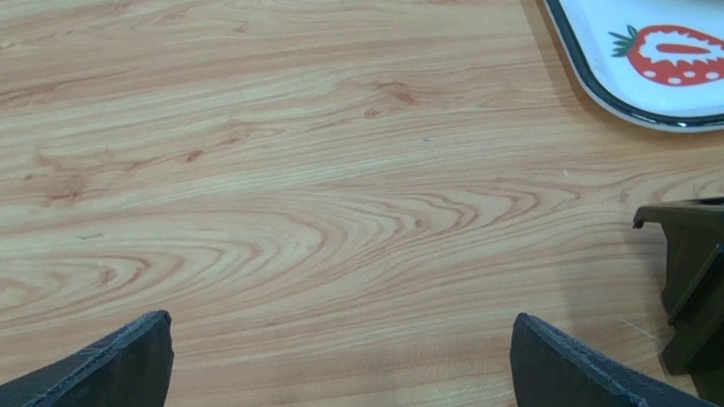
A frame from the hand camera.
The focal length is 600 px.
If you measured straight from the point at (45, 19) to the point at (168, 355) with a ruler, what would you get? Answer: Estimated: 34.7 cm.
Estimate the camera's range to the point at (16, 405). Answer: About 8.4 cm.
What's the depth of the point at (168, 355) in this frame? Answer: Approximately 14.5 cm.
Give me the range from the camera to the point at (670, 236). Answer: That's 22.7 cm.
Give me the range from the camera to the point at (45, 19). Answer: About 40.5 cm.
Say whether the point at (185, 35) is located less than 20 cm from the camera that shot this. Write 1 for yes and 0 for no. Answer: 0
